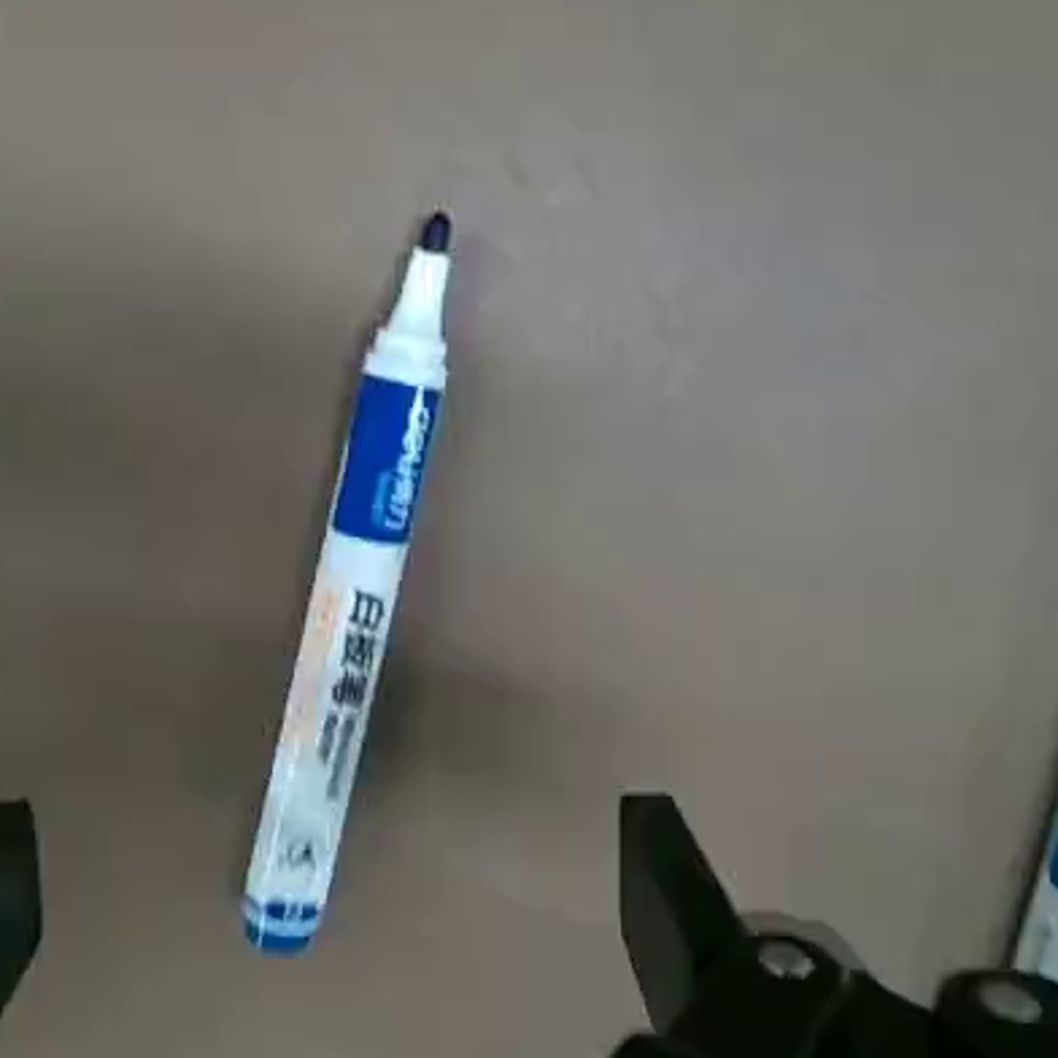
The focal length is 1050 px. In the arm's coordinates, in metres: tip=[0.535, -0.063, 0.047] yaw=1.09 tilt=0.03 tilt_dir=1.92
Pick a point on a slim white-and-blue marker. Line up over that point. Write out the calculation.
Slim white-and-blue marker: pixel (346, 603)
Spot straight below the gripper: (344, 733)
Gap right in the picture ≈ 0.001 m
Gap up in the picture ≈ 0.024 m
Picture right, in the arm's axes = (cos(yaw), sin(yaw)) = (cos(1.09), sin(1.09)) = (0.462, 0.887)
Picture up, in the arm's axes = (-sin(yaw), cos(yaw)) = (-0.887, 0.462)
Move = gap right × picture right + gap up × picture up = 0.001 × (0.462, 0.887) + 0.024 × (-0.887, 0.462) = (-0.021, 0.012) m
Goal = tip + move = (0.535, -0.063) + (-0.021, 0.012) = (0.514, -0.051) m
Distance to move = √((-0.021)² + 0.012²) = 0.024 m
Lined up before moving (within 0.02 m)? 0.024 ≥ 0.02, so no
